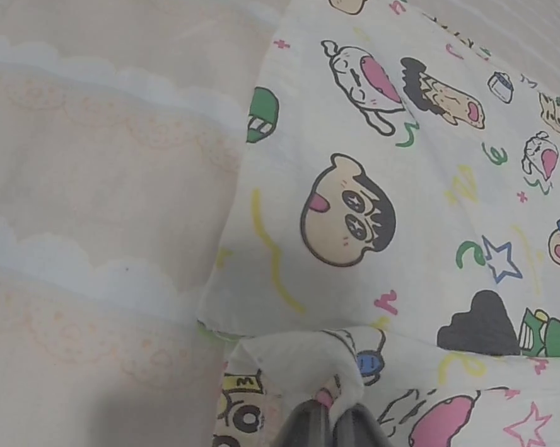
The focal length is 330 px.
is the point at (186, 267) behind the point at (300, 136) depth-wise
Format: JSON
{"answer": false}
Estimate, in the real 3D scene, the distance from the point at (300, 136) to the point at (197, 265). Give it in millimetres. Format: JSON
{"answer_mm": 64}
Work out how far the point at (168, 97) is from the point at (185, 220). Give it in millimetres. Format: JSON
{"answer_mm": 54}
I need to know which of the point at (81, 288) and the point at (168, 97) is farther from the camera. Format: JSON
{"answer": "point at (168, 97)"}
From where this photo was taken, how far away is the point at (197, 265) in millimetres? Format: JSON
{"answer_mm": 106}
